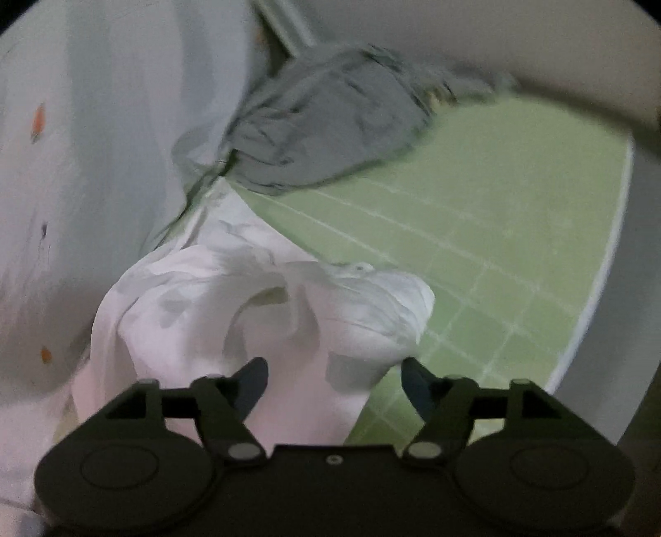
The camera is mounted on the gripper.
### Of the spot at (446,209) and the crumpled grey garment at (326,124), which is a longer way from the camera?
The more distant is the crumpled grey garment at (326,124).

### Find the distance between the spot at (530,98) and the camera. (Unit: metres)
About 0.310 m.

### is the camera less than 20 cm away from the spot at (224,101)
no

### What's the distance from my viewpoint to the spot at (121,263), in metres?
I'd say 0.509 m.

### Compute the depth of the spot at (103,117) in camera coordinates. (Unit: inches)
The depth is 14.0 in.

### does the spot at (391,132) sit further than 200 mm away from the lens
yes

